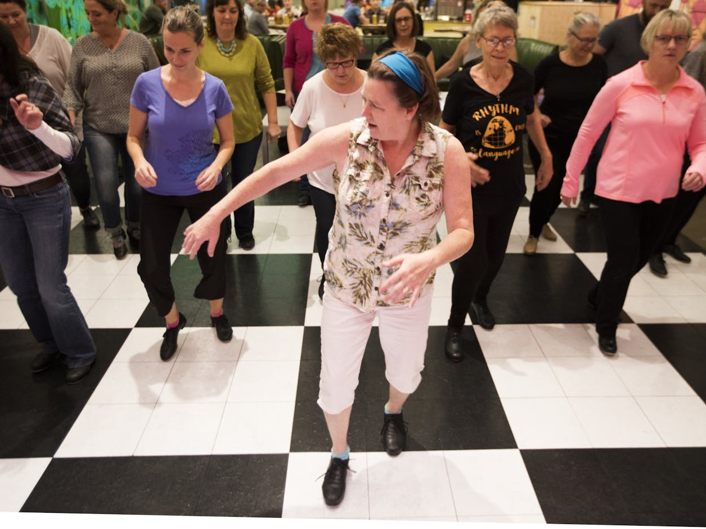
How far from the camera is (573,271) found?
3463 millimetres

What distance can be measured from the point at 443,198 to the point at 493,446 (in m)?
1.12

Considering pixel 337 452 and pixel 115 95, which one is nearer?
pixel 337 452

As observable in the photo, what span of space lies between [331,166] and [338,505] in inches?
58.9

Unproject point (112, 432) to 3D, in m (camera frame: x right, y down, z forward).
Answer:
(-0.97, 0.67, 2.20)

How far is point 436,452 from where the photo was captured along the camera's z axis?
2111mm

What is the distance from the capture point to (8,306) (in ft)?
10.0

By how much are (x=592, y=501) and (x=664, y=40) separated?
1812 mm

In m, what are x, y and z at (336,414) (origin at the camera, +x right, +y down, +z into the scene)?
(-0.06, 0.49, 1.79)

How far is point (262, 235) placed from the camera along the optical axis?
3.96 metres

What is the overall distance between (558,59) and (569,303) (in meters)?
1.50

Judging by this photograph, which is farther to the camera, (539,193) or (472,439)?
(539,193)

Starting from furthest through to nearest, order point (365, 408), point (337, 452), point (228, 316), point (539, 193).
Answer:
point (539, 193), point (228, 316), point (365, 408), point (337, 452)

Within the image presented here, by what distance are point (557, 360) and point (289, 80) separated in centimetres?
267

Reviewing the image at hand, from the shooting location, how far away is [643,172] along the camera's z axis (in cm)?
238

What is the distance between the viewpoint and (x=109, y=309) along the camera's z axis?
3030 mm

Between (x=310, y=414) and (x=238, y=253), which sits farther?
(x=238, y=253)

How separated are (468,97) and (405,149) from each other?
3.12 ft

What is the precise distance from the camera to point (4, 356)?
8.72ft

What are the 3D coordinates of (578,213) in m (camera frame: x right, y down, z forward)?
(1.75, -0.39, 4.27)

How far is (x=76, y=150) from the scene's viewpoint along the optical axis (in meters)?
2.18

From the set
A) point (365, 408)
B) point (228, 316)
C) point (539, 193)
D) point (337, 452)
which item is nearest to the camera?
point (337, 452)

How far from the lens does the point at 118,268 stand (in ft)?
11.3
